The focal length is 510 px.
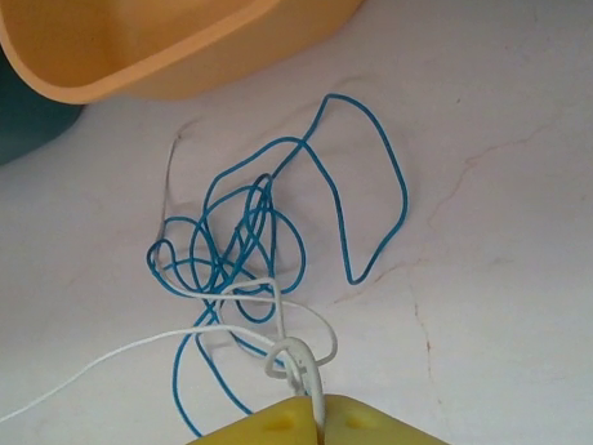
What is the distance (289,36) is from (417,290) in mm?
112

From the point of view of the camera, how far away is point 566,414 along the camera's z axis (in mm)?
181

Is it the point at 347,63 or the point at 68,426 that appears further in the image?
the point at 68,426

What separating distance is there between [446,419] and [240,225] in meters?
0.125

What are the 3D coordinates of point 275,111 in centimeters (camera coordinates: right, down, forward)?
(-0.9, -5.0, 23.2)

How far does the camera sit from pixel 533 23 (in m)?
0.183

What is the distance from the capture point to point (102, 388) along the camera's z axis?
11.39 inches

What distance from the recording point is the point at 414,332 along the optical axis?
0.206 meters

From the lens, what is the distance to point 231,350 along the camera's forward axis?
0.813ft

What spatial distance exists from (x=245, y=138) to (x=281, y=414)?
0.174 metres

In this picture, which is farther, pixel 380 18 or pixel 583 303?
pixel 380 18

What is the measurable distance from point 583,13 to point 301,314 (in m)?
0.161

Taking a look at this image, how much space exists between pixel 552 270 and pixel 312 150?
10.9 centimetres

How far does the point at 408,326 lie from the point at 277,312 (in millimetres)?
60

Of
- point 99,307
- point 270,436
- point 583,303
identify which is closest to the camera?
point 270,436

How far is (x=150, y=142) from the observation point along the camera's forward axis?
26.6 centimetres

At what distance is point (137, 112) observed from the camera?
26.9 cm

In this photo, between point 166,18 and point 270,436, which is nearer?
point 270,436

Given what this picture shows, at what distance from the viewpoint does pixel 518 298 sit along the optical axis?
0.188m

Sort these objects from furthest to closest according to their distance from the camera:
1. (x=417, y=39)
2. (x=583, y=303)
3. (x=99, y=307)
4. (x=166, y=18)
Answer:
(x=99, y=307) > (x=166, y=18) > (x=417, y=39) > (x=583, y=303)

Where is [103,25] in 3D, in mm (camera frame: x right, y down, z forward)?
(-95, -98, 257)

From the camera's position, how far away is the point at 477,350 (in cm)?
19.5

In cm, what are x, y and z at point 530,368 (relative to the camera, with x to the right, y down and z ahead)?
(8.9, 5.5, 18.6)
